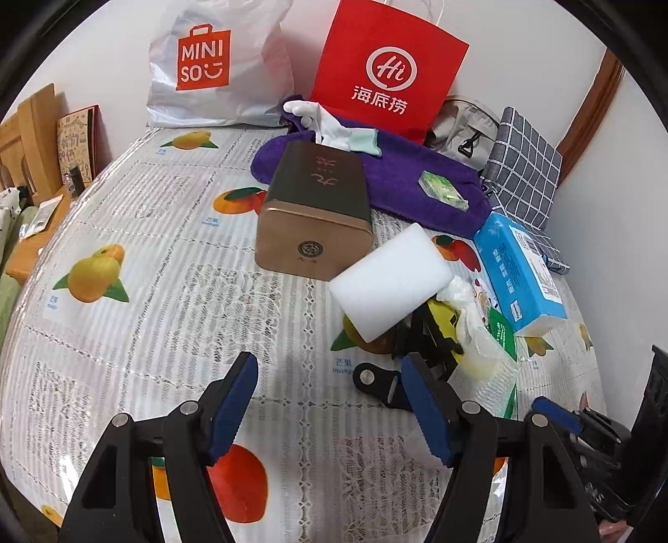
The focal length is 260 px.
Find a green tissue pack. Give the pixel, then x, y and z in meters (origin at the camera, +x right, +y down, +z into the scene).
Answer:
(443, 194), at (0.159, -0.135, 0.319)

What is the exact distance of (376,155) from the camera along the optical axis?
1.219 ft

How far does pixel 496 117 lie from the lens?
1.132ft

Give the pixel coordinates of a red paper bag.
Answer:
(384, 71)

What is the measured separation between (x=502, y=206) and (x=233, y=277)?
45.0 cm

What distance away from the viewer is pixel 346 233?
172 millimetres

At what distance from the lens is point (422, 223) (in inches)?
11.51

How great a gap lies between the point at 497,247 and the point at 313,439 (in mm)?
302

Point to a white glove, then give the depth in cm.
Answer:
(330, 123), 33.3 cm

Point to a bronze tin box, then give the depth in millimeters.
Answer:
(317, 217), 162 millimeters

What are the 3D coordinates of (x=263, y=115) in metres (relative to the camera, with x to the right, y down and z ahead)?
(-0.104, -0.272, 0.323)

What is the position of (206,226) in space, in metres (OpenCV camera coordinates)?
(-0.114, -0.059, 0.211)

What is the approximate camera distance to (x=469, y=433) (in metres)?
0.060

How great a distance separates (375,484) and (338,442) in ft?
0.136

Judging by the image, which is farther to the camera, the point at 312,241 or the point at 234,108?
the point at 234,108

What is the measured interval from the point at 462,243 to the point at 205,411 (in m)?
0.346

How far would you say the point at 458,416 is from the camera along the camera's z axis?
69 millimetres

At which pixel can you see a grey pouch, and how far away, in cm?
[464, 130], 39.2 cm

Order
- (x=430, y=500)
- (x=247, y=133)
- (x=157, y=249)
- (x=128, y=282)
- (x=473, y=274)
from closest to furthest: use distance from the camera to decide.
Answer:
(x=430, y=500), (x=128, y=282), (x=157, y=249), (x=473, y=274), (x=247, y=133)

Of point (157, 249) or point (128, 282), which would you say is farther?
point (157, 249)

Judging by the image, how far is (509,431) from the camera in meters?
0.060

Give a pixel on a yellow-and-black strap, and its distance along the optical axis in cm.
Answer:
[443,330], 18.5 cm

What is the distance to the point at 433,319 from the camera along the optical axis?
7.48 inches
